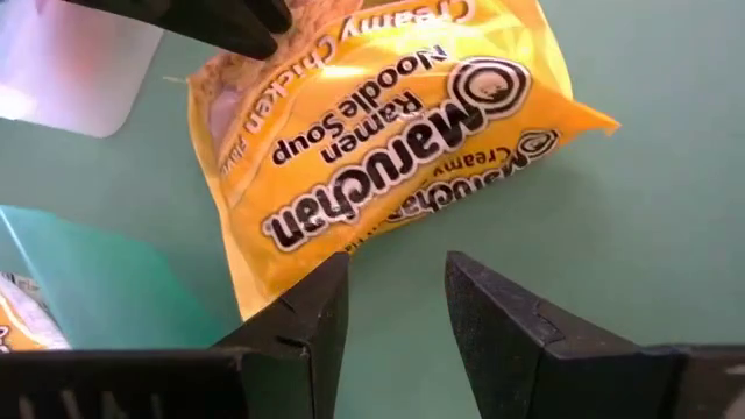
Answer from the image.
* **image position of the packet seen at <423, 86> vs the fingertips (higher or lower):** higher
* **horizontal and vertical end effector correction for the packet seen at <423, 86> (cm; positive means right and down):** (0.6, -5.0)
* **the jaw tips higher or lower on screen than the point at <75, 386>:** higher
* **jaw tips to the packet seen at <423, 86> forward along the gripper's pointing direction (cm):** 2.7
